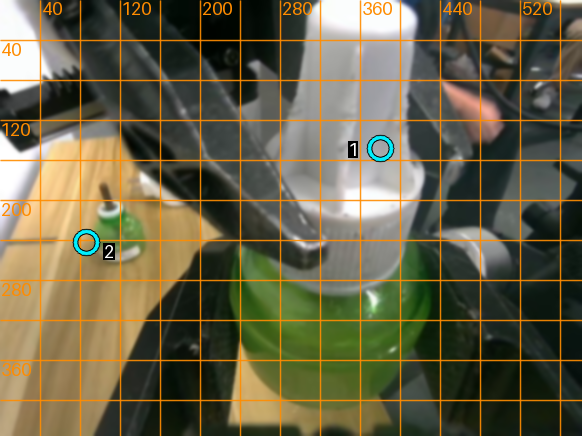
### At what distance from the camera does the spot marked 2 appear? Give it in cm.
36.1

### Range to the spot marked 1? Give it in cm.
5.4

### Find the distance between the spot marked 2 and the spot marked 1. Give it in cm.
37.8

